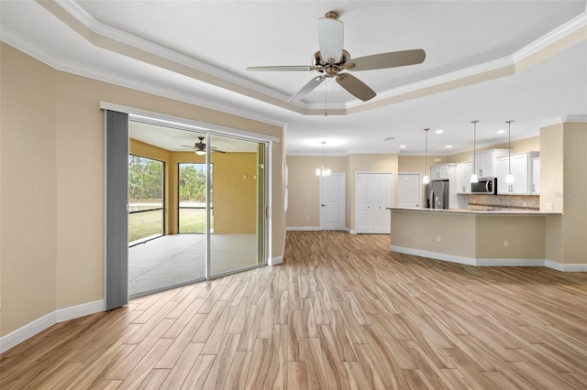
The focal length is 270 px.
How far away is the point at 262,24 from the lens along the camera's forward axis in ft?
8.20

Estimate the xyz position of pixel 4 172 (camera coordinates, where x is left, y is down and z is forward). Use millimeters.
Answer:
(2468, -192, 2270)

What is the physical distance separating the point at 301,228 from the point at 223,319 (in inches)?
255

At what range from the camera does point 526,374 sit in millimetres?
2004

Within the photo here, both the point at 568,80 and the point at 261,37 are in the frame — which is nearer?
the point at 261,37

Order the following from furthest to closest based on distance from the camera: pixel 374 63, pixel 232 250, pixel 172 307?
pixel 232 250 → pixel 172 307 → pixel 374 63

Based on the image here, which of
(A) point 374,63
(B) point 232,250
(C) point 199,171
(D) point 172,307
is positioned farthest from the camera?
(B) point 232,250

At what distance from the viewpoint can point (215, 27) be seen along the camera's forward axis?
2553 millimetres

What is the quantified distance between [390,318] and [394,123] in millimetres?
3739

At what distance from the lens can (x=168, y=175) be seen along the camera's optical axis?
4418 millimetres

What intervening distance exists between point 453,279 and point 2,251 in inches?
214

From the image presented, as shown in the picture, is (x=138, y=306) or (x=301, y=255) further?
(x=301, y=255)

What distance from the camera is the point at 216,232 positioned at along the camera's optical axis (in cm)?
464

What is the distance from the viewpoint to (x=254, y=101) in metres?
3.99

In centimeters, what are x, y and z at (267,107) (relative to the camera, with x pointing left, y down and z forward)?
(42, -141, 427)

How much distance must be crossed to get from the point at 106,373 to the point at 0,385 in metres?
0.66

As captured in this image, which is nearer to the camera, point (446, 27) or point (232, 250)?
point (446, 27)

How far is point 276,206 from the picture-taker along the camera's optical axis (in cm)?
504

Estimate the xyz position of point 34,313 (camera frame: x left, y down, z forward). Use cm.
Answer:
(247, 113, 254)

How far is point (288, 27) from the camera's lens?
8.36ft

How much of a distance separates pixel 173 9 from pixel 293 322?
10.4 ft

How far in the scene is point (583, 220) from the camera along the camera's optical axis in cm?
473

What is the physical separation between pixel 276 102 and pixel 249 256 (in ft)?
9.44
